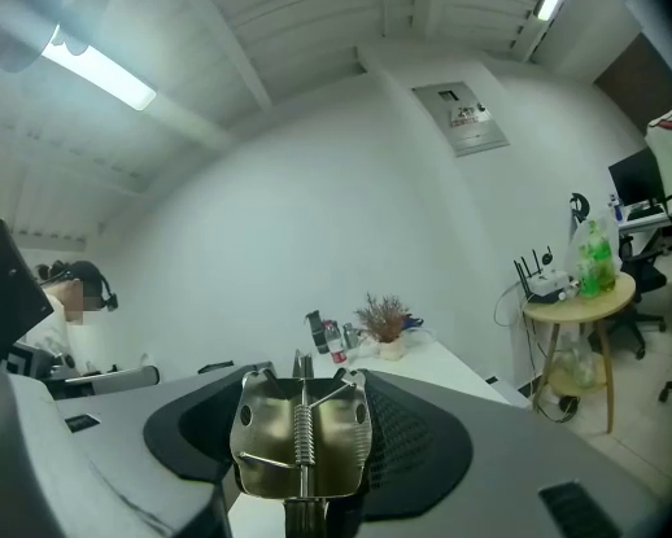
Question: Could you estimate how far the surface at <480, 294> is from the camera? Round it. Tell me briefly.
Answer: The distance from the camera to the surface at <480, 294> is 1.3 metres.

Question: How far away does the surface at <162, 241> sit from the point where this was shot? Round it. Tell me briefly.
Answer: The distance from the camera to the surface at <162, 241> is 1.5 metres.

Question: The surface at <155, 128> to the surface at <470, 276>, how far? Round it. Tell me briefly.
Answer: distance from the surface at <155, 128> to the surface at <470, 276> is roughly 3.1 metres

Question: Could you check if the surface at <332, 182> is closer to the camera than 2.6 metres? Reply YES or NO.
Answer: YES

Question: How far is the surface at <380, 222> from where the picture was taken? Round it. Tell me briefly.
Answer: Relative to the camera, the surface at <380, 222> sits at a depth of 1.4 metres.

